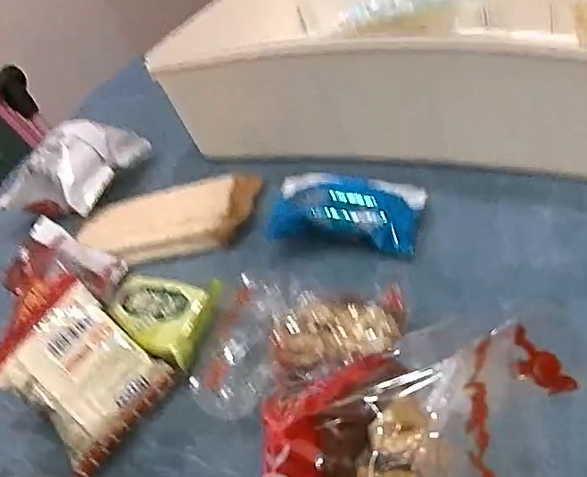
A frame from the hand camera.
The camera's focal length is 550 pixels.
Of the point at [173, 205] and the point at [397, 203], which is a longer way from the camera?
The farther one is the point at [173, 205].

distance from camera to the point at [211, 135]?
Its depth is about 365 millimeters.

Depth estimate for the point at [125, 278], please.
Depth: 313 millimeters.

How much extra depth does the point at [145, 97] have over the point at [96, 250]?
Roughly 215 millimeters.

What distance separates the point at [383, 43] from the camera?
Maybe 266 millimeters.

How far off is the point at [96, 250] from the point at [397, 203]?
I'd say 173 millimeters.

